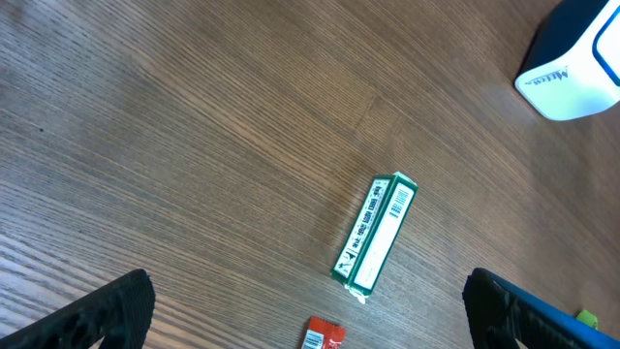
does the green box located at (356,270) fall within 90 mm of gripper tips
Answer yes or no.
No
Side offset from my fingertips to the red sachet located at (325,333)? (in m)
About 0.013 m right.
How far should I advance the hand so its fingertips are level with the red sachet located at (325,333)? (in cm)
The red sachet located at (325,333): 10.4 cm.
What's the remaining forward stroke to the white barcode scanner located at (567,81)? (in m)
Looks like 0.247 m.
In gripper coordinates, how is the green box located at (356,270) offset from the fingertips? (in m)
Move the gripper 0.034 m right, 0.095 m down and 0.109 m forward.
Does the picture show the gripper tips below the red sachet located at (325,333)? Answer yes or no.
No.
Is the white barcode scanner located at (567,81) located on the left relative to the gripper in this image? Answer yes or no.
No
